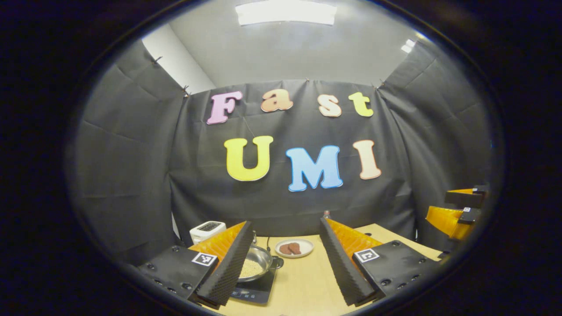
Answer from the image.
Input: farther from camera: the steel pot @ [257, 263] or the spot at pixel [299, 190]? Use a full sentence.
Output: Between the steel pot @ [257, 263] and the spot at pixel [299, 190], the more distant from the lens is the spot at pixel [299, 190].
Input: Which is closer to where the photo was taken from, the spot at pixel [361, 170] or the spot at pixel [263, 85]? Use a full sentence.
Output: Of the spot at pixel [361, 170] and the spot at pixel [263, 85], the shallower in depth is the spot at pixel [361, 170].
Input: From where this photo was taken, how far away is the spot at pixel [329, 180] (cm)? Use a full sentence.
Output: Seen from the camera, the spot at pixel [329, 180] lies at a depth of 90.9 centimeters.
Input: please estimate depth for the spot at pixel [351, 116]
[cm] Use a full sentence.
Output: In this image, the depth of the spot at pixel [351, 116] is roughly 100.2 centimeters.
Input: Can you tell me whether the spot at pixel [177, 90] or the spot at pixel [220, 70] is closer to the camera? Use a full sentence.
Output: Between the spot at pixel [177, 90] and the spot at pixel [220, 70], the one that comes first in depth is the spot at pixel [177, 90].
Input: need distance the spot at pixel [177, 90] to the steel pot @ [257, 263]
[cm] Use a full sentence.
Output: From the spot at pixel [177, 90] to the steel pot @ [257, 263] it is 173.1 centimeters.
